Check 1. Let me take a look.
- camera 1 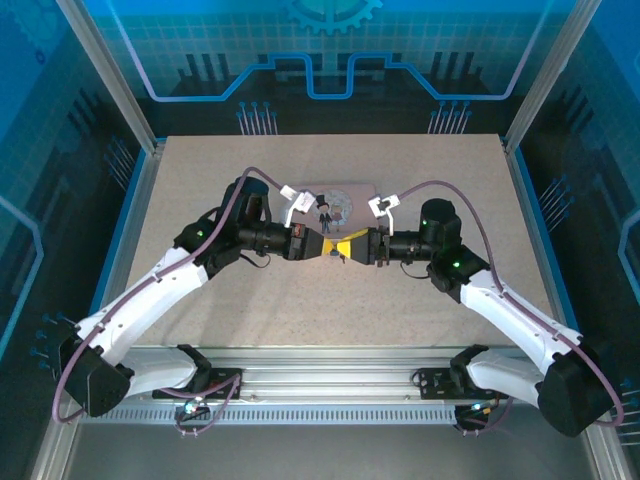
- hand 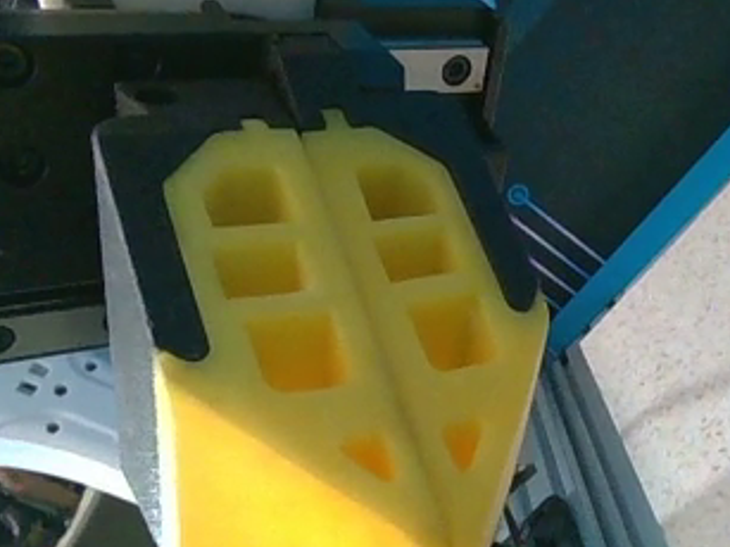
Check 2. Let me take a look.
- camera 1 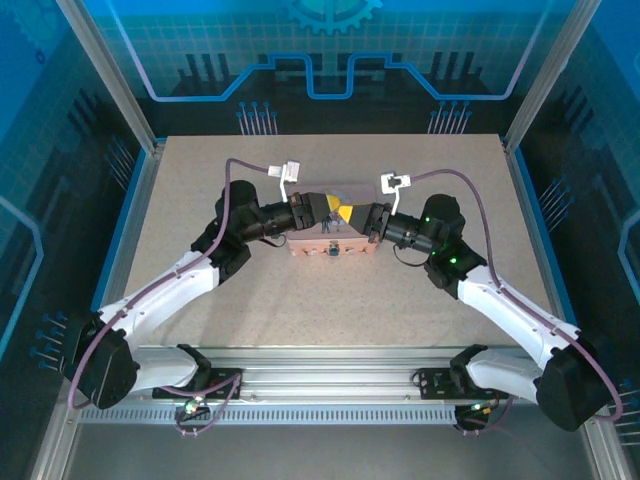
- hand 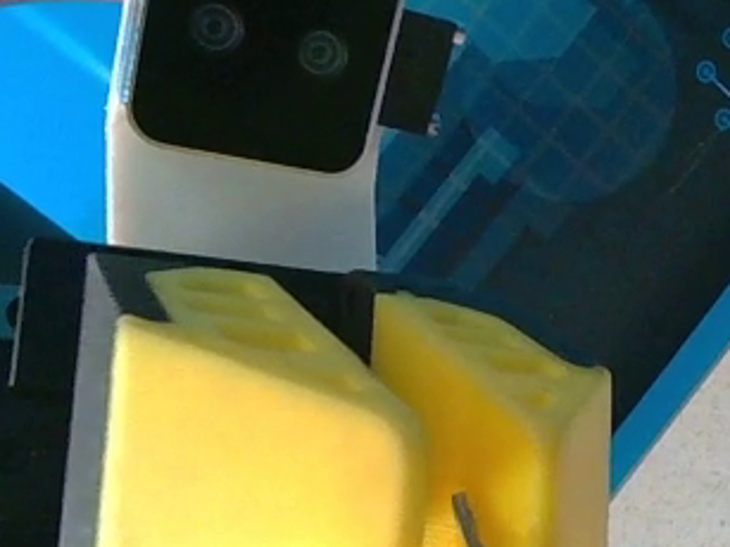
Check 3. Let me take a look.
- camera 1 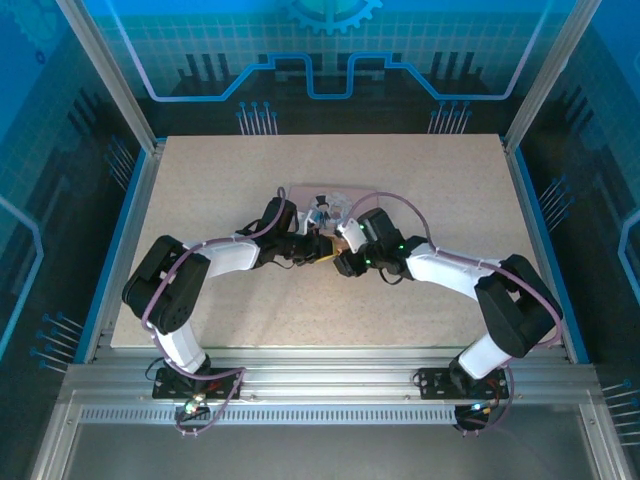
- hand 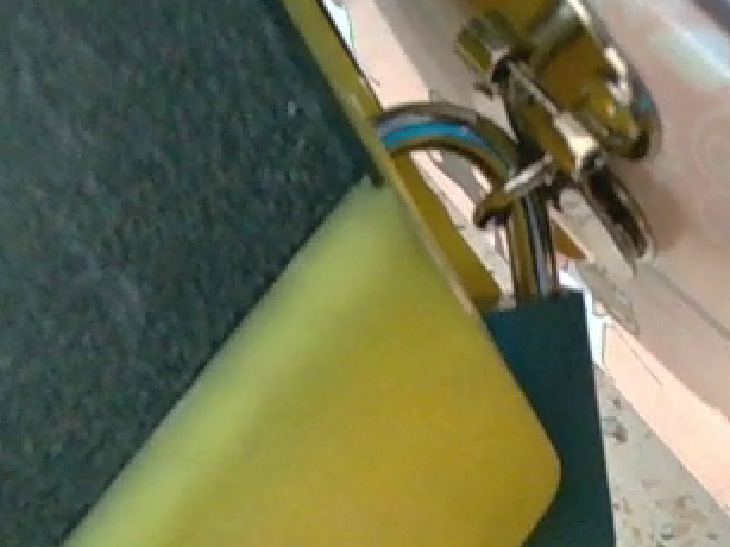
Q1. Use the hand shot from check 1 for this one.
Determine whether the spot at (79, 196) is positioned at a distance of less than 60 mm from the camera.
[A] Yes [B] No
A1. [B] No

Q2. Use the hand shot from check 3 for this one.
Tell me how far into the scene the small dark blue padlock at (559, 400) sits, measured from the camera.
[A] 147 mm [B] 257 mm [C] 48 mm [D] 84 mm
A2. [D] 84 mm

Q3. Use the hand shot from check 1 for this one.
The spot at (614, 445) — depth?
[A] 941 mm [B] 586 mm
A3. [B] 586 mm

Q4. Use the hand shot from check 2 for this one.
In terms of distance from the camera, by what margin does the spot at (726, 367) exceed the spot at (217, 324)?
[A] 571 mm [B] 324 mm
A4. [A] 571 mm

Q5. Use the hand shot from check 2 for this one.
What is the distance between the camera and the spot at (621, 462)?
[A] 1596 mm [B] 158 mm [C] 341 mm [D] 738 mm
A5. [D] 738 mm

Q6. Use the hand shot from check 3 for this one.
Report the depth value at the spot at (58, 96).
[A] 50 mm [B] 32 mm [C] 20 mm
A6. [A] 50 mm

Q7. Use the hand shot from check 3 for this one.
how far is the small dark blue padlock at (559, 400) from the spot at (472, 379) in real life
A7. 21 mm

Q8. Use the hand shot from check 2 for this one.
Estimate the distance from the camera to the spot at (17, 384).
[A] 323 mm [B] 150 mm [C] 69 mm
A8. [B] 150 mm

